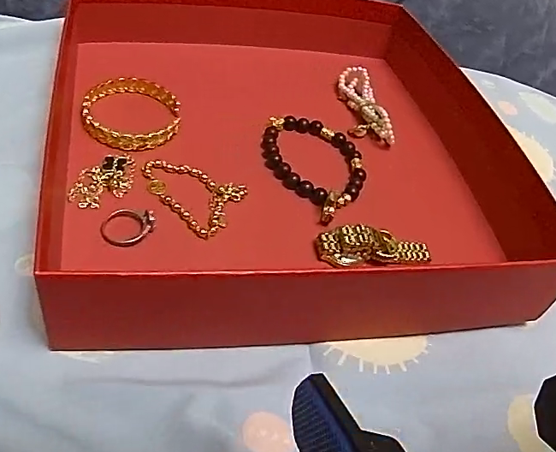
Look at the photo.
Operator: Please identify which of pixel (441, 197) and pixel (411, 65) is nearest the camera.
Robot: pixel (441, 197)
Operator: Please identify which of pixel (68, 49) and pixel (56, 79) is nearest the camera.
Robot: pixel (56, 79)
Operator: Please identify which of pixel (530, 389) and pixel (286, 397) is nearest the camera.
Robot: pixel (286, 397)
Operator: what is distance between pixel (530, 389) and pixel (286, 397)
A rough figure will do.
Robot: about 5 inches
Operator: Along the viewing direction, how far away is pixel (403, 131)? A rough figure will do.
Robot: about 13 inches
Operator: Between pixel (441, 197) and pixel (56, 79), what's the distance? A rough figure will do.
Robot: about 9 inches
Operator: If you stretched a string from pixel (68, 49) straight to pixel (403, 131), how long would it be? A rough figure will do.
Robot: about 8 inches
